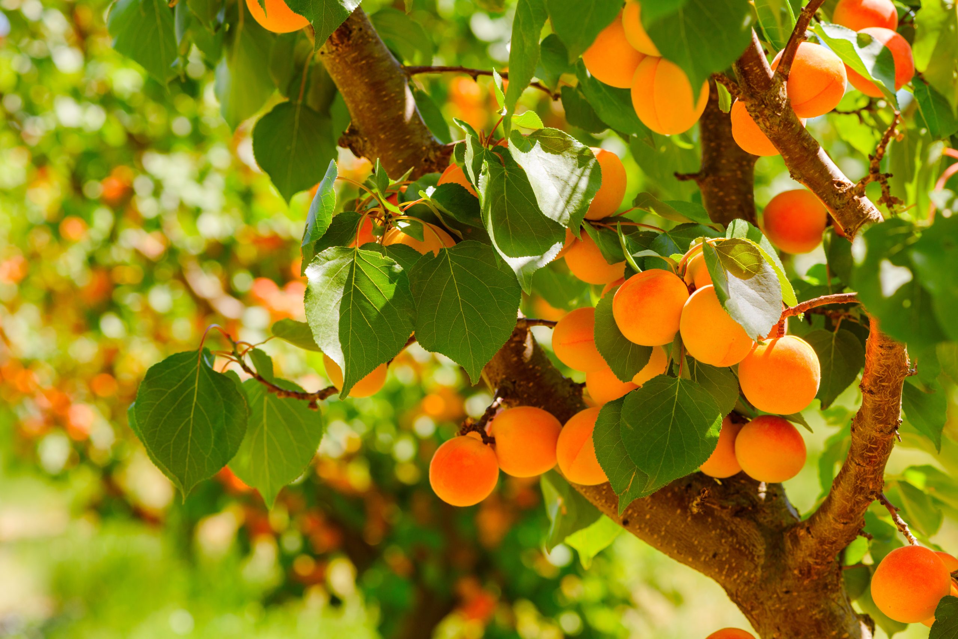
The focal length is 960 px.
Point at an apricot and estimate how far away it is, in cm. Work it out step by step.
Location: (781, 375)
Endpoints: (741, 391), (817, 359)
Apparent size = sqrt((817 - 741)^2 + (391 - 359)^2) = 82 px
True size ≈ 4.8 cm
Distance from the camera = focal length * true size / apparent size = 960 * 4.8 / 82 = 56.2 cm
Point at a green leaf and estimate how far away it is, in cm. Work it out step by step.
Location: (357, 310)
Endpoints: (348, 249), (367, 373)
Apparent size = sqrt((367 - 348)^2 + (373 - 249)^2) = 125 px
True size ≈ 7.2 cm
Distance from the camera = focal length * true size / apparent size = 960 * 7.2 / 125 = 55.3 cm
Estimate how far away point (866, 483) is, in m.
0.626
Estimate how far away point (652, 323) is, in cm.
52.4
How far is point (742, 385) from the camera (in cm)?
56.6
